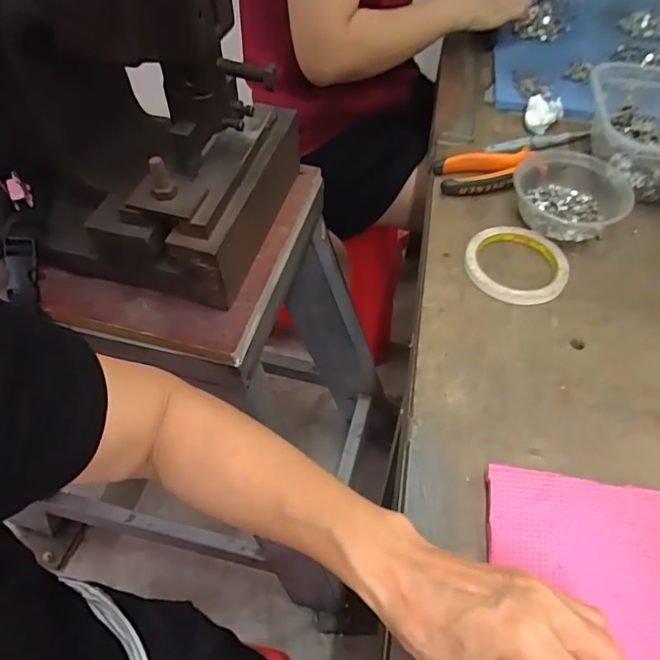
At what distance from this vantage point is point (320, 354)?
953mm

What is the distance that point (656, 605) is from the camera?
306 millimetres

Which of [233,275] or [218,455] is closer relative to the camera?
[218,455]

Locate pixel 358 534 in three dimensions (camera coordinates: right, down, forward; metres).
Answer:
(0.016, 0.118, 0.289)

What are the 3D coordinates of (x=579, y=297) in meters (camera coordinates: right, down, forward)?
(0.236, -0.031, 0.482)

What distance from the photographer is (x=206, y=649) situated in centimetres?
45.7

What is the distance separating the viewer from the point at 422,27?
70.6 cm

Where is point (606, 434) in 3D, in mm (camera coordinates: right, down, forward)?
(218, 83, 393)

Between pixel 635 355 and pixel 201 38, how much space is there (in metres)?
0.442

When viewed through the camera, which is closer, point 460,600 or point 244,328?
point 460,600

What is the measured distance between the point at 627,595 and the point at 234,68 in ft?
1.568

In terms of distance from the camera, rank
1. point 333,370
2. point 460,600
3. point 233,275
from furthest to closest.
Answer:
point 333,370
point 233,275
point 460,600

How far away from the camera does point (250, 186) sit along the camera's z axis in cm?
51.7

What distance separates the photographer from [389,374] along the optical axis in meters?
1.279

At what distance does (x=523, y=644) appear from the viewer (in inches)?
8.99

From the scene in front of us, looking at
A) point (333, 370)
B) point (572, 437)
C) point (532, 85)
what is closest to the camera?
point (572, 437)

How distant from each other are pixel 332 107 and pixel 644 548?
0.763 m

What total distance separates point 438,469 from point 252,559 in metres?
0.583

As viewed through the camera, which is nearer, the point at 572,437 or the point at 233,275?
the point at 572,437

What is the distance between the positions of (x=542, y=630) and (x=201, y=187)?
16.59 inches

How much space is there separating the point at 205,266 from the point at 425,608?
1.088 feet

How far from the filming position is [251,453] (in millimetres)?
328

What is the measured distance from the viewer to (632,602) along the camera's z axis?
308 mm
